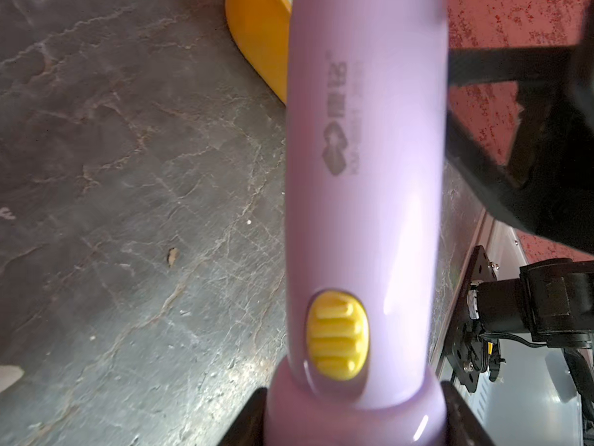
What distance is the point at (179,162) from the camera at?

Looks like 20.8 cm.

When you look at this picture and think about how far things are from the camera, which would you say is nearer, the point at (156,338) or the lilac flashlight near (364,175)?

Looks like the lilac flashlight near (364,175).

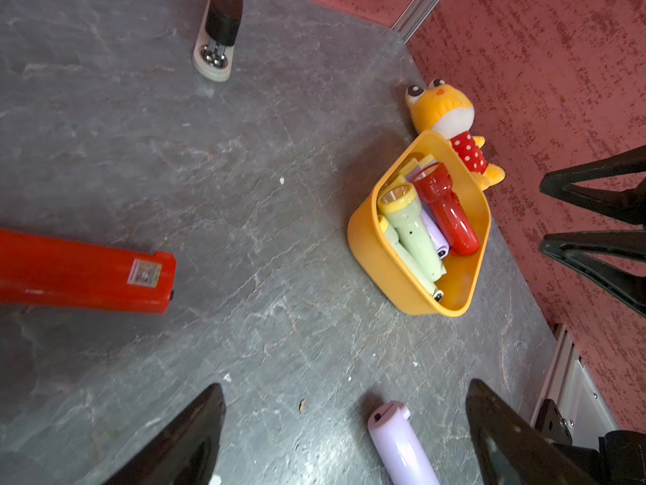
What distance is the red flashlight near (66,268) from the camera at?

Looks like 16.4 cm.

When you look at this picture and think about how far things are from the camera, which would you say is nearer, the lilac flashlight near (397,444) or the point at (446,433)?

Looks like the lilac flashlight near (397,444).

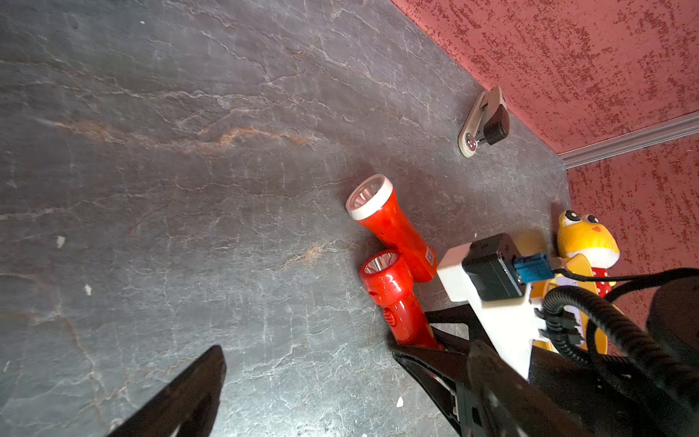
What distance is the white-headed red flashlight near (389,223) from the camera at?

Looks like 22.6 cm.

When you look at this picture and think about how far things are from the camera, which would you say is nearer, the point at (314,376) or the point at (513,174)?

Looks like the point at (314,376).

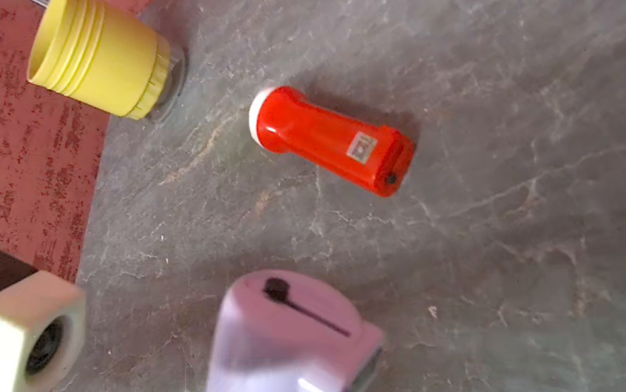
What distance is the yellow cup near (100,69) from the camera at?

Looks like 43.9 cm.

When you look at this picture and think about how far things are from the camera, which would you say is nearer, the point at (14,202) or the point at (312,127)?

Looks like the point at (312,127).

